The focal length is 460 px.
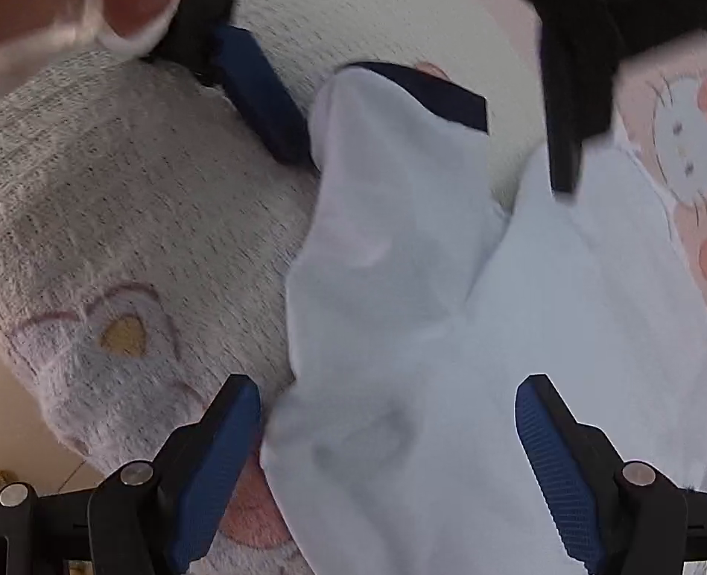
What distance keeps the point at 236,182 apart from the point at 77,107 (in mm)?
62

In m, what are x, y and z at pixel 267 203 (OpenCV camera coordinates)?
(-0.030, -0.028, 0.155)

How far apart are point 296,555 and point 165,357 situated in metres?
0.074

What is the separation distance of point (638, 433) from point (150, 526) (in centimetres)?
30.5

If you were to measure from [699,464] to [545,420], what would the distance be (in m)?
0.406

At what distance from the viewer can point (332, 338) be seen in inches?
5.69

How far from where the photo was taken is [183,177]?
0.138 metres

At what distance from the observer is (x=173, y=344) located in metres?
0.127

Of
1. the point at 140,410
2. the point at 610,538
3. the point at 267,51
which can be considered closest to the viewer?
the point at 610,538

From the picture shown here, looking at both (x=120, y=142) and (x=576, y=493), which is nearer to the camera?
(x=576, y=493)

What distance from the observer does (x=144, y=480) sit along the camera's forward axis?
7.0 centimetres

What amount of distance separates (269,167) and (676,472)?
384 mm

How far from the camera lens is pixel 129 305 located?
12.1cm

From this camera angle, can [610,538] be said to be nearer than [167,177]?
Yes

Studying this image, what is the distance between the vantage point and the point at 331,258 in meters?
0.147

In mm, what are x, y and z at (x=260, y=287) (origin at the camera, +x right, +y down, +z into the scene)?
(-30, 0, 147)

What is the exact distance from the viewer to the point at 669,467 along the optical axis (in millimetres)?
284

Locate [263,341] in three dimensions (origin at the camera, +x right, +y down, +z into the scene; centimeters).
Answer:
(-2.9, 1.7, 14.3)

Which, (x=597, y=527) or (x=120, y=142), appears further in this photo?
(x=120, y=142)

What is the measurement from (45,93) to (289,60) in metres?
0.104

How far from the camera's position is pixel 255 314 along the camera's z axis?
0.144m

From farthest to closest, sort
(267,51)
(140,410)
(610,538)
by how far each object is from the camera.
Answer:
(267,51) > (140,410) > (610,538)

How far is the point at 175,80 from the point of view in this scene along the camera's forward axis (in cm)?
14.2
